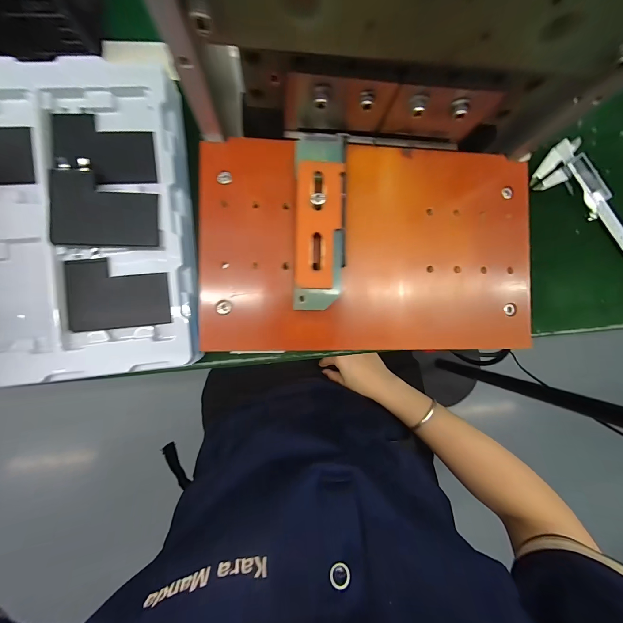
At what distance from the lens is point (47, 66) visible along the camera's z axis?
24.4cm

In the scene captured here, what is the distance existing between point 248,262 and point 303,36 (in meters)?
0.113

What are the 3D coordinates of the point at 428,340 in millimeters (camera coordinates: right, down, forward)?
(81, 20, 191)

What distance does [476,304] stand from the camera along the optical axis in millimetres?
194

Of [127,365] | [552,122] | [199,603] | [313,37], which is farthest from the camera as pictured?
[127,365]

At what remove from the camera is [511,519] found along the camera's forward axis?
30.1 cm

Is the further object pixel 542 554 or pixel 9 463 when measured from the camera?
pixel 9 463

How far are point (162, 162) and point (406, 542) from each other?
350 millimetres

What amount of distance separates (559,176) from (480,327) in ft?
0.869

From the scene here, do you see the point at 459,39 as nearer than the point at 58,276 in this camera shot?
Yes

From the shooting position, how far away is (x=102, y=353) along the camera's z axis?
23.9 cm

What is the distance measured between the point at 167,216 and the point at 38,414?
1.533ft

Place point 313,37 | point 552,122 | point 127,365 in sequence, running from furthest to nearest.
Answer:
point 127,365
point 552,122
point 313,37

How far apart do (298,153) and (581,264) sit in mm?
367

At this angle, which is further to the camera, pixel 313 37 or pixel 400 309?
pixel 400 309

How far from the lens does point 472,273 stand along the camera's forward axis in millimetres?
196

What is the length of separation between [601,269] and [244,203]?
0.414m

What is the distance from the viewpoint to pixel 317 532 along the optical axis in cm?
17.9

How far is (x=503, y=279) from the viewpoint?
0.197 m

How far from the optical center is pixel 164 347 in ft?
0.816

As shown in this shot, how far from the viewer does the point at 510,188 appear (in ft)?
0.659

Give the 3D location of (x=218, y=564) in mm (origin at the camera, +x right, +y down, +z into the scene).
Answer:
(-52, 143, 157)

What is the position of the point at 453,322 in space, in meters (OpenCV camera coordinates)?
(0.099, 0.008, 0.193)
